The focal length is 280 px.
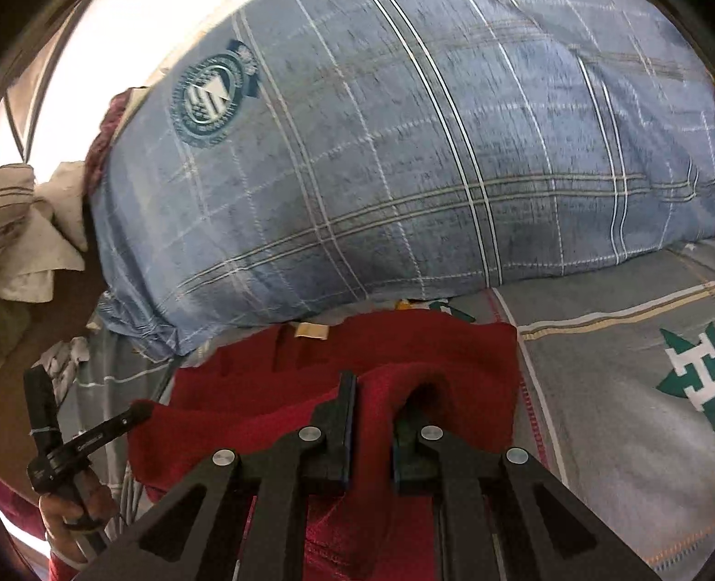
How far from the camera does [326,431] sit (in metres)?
0.079

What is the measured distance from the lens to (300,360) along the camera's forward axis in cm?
28.5

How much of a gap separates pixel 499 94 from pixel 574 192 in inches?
4.34

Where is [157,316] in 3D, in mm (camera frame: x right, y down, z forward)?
(-390, 48, 447)

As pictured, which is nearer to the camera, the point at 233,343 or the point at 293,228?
the point at 293,228

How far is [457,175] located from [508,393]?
18.5 cm

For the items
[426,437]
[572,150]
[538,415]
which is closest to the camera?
[426,437]

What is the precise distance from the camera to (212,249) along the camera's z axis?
34.3 centimetres

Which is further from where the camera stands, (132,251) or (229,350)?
(132,251)

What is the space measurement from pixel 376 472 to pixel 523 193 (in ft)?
0.804

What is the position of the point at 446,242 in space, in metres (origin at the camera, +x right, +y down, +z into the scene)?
(0.085, -0.047, 0.260)

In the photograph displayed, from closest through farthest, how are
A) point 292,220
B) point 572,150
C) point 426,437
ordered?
1. point 426,437
2. point 572,150
3. point 292,220

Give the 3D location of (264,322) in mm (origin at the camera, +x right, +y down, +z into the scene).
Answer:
(-134, 45, 389)

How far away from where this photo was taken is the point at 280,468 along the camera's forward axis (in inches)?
2.39

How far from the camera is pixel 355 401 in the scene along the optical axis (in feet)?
0.299

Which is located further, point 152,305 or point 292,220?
point 152,305

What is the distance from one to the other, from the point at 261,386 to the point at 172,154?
1.116 ft

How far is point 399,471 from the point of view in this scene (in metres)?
0.064

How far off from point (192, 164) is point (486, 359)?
398mm

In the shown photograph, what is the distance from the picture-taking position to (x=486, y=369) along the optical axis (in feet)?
0.532

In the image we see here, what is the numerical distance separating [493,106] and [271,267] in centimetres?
29.5

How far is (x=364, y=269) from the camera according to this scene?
30.4 cm

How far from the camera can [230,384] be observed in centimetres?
27.7
